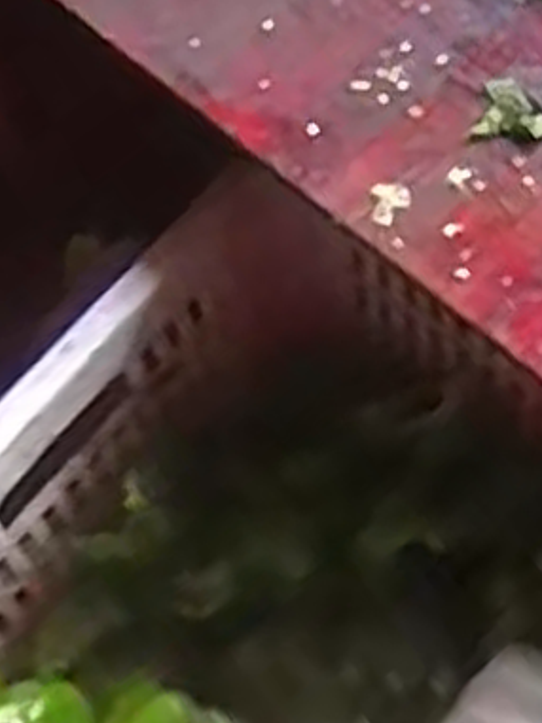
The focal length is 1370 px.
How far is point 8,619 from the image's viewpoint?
73.4 centimetres

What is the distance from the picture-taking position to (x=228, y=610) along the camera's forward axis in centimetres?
71.8

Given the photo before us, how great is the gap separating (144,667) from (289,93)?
11.81 inches

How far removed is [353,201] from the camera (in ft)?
1.910

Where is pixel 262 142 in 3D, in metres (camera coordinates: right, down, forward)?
(-0.004, -0.097, 0.603)

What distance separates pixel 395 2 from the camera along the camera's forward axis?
631mm

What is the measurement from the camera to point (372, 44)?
24.53 inches

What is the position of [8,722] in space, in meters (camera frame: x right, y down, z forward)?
(-0.118, 0.162, 0.658)

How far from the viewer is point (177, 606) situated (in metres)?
0.716

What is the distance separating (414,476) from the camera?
70.3cm

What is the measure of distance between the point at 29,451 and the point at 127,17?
8.12 inches

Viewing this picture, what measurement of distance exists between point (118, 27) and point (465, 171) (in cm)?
18.2

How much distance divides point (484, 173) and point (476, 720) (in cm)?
22.0

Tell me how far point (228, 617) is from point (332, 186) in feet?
0.806

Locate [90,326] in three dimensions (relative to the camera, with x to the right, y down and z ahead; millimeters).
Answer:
(-83, -17, 638)

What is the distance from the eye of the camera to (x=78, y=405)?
0.648 meters

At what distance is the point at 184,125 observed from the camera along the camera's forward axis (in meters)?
1.187
